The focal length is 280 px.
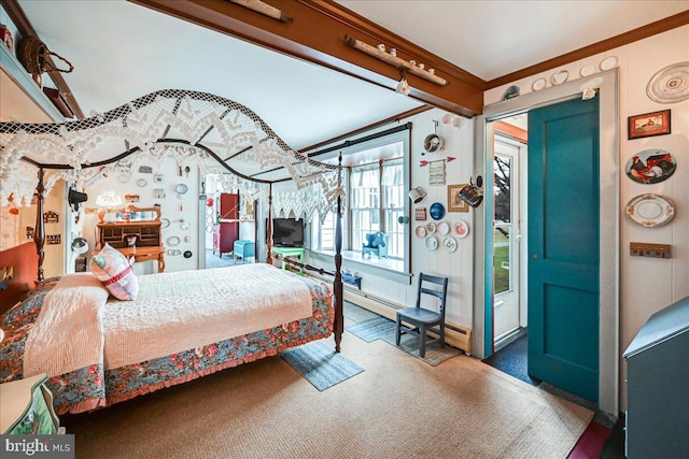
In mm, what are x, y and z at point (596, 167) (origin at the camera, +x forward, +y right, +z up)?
(1980, 1777, 440)

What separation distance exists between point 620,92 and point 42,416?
3.60m

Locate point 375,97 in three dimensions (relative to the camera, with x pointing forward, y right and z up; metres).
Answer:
(2.86, 0.31, 1.35)

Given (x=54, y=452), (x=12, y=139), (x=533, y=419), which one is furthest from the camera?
(x=533, y=419)

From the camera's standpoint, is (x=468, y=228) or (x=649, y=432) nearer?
(x=649, y=432)

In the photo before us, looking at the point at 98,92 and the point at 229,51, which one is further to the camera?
the point at 98,92

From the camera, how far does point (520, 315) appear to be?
134 inches

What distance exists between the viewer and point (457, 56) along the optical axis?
2076mm

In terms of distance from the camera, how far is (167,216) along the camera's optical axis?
4.80 meters

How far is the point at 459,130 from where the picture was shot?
275 cm

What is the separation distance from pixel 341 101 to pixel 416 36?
1.25 m

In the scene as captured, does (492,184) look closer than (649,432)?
No

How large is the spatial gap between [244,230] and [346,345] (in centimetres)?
523

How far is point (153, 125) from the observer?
1812mm

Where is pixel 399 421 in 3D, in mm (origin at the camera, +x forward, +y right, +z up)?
(1830, 361, -1254)

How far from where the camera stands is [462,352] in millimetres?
2725

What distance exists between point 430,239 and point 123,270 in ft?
9.22

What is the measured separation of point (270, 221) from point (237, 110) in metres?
1.93

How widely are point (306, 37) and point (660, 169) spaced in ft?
7.33

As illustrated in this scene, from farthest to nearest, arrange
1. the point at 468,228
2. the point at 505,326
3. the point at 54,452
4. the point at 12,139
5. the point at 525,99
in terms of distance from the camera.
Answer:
the point at 505,326 → the point at 468,228 → the point at 525,99 → the point at 12,139 → the point at 54,452

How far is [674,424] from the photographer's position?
3.82 ft

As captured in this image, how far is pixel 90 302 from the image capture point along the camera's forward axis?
1797mm

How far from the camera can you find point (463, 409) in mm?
1947
